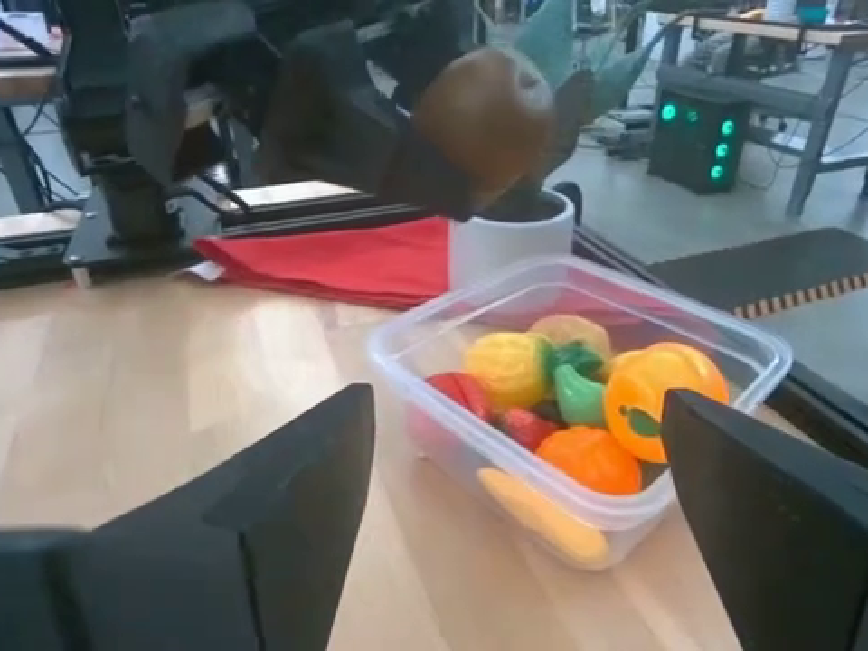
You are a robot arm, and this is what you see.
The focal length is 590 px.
Operator: Would 'it's to the right of the toy orange at (662,369)' be a correct hint for locating the fruit at (507,355) in this photo?
Robot: no
Operator: Which side should I shove the toy orange at (662,369) from, right or left, so it slides out of the frame across the closer side edge?
Robot: left
